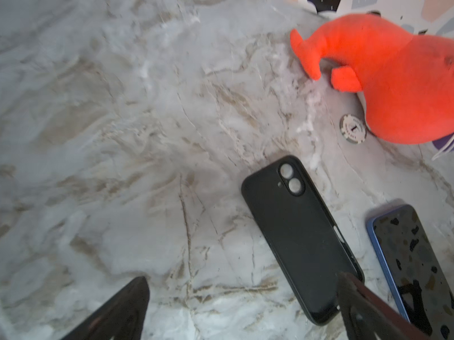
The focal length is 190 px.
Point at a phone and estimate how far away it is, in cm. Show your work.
Location: (291, 214)
Opposite edges: (274, 256), (335, 223)
Size in pixels = √((335 - 274)² + (256 - 223)²) = 69 px
Physical size ≈ 7.7 cm
Distance = focal length × physical size / size in pixels = 190 × 7.7 / 69 = 21.2 cm
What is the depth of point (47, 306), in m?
0.14
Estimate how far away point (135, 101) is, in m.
0.20
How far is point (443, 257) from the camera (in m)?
0.24
